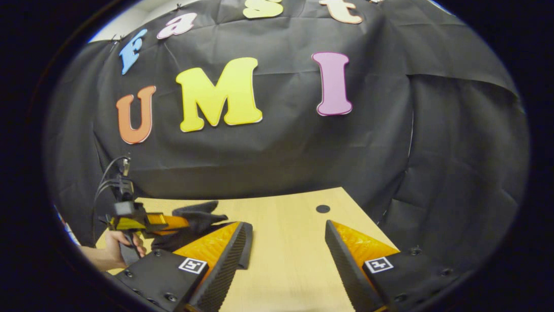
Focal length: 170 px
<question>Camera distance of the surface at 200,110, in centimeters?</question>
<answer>The depth of the surface at 200,110 is 67.1 centimeters.</answer>
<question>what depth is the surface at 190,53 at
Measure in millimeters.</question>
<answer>The z-distance from the camera to the surface at 190,53 is 594 millimeters.</answer>
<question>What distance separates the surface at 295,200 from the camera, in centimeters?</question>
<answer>Along the camera's viewing axis, the surface at 295,200 is 70.7 centimeters out.</answer>
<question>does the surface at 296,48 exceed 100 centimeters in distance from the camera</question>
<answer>No</answer>
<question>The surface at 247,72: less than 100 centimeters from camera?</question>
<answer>Yes</answer>
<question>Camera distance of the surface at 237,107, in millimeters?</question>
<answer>The range from the camera to the surface at 237,107 is 659 millimeters.</answer>
